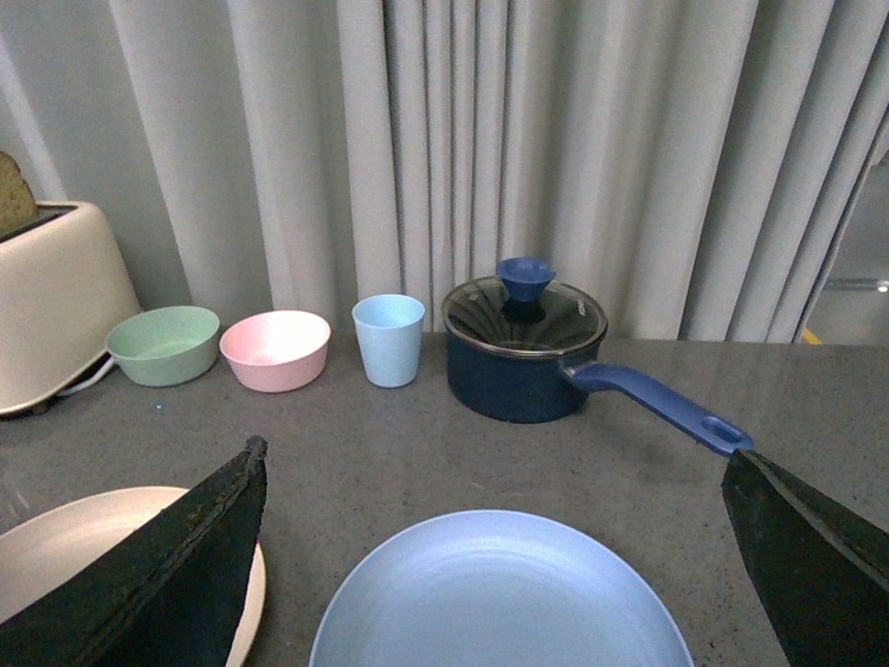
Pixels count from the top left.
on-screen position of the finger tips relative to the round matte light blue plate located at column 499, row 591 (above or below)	above
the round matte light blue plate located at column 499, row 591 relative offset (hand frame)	2.9 centimeters to the right, 27.2 centimeters down, 16.7 centimeters forward
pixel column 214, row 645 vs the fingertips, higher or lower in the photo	lower
